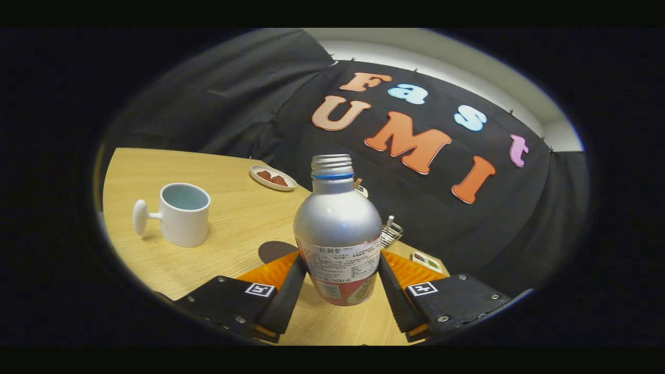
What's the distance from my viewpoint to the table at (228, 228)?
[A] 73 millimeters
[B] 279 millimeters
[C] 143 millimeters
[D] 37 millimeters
B
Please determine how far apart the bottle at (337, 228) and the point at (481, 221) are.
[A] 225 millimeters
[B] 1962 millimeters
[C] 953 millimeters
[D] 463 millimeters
C
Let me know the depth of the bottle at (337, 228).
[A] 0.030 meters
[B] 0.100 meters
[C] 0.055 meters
B
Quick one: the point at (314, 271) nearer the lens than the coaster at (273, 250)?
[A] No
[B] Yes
B
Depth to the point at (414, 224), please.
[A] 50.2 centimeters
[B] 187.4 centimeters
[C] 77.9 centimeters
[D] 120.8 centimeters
C
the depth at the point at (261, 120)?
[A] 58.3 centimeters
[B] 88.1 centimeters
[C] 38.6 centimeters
B
